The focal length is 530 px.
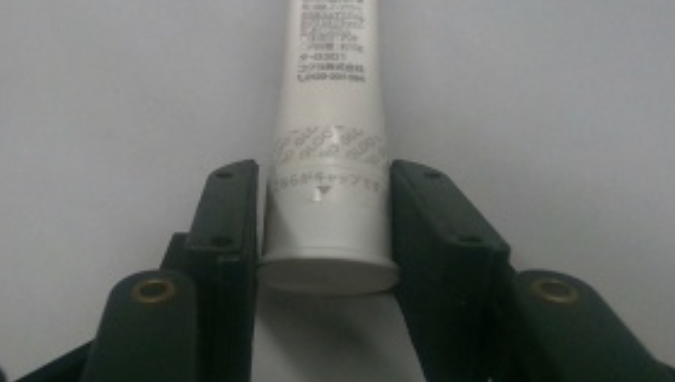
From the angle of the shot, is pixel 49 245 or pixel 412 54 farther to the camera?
pixel 412 54

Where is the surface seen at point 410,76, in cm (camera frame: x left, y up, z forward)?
(-1.7, 2.8, 12.9)

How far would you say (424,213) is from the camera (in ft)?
0.246

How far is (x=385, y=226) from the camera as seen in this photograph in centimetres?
8.4

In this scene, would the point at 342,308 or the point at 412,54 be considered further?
the point at 412,54

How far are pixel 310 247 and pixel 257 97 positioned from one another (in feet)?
0.196

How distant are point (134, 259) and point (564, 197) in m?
0.093

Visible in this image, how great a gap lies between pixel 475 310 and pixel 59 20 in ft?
0.419

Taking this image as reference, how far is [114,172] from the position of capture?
0.386 feet

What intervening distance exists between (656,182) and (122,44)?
0.424 feet

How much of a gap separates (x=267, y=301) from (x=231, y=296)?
40mm

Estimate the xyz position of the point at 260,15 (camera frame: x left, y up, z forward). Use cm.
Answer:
(2.0, 4.6, 13.5)

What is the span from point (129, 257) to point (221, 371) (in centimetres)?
5.1

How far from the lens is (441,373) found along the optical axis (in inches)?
3.02

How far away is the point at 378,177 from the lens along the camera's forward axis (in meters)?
0.085

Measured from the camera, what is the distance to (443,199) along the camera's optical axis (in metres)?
0.079

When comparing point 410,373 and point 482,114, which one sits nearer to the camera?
point 410,373

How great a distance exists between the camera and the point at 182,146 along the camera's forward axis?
121 millimetres

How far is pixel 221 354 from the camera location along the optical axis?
0.230 feet

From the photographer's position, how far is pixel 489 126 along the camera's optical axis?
0.125 m

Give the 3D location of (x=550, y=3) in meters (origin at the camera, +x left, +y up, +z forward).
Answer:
(-0.053, 0.047, 0.137)
